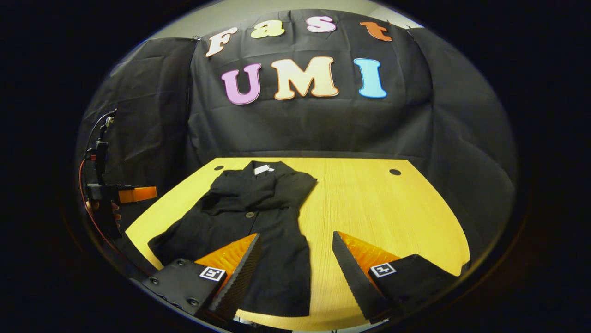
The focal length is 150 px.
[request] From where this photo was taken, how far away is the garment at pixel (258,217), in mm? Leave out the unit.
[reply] 360
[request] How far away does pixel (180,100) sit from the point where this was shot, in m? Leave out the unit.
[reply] 0.760
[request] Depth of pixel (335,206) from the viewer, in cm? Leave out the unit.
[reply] 38.9
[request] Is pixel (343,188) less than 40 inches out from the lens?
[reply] Yes.
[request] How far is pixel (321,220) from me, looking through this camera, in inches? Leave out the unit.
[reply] 13.8
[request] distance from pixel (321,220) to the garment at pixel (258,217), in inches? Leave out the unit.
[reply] 6.0
